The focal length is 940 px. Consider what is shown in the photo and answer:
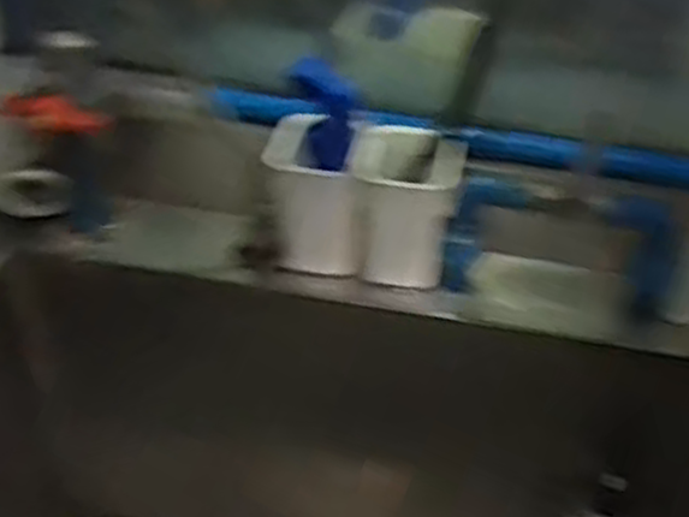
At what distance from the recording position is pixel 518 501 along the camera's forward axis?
1.26 metres

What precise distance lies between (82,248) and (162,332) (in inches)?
7.95

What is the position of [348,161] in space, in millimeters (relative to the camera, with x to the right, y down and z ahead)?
(4, -78, 774)

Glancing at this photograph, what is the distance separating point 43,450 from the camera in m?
0.98

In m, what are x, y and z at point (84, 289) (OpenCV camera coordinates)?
(-0.242, 0.030, 0.915)

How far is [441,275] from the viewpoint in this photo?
818 mm

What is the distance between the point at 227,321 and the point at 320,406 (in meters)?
0.19

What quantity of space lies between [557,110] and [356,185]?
185 mm

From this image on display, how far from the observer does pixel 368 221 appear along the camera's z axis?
2.575 ft

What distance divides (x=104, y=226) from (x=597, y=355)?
2.212 ft

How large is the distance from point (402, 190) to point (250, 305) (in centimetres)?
37.5

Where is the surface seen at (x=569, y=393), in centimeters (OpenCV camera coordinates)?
(30.3, 18.2, 124.4)

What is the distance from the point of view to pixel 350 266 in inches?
32.09

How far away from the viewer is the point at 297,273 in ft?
2.71

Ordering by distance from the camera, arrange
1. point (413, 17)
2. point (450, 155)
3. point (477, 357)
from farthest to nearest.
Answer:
point (477, 357) → point (413, 17) → point (450, 155)

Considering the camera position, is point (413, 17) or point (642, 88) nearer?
point (642, 88)

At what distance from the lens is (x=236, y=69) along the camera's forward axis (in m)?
1.15

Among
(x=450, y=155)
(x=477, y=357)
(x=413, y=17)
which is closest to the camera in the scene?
(x=450, y=155)

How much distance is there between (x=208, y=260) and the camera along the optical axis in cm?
84.8

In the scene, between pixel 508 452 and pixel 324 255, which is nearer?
pixel 324 255

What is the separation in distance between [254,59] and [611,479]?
0.65m

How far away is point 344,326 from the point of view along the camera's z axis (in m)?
1.16

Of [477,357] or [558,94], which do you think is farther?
[477,357]
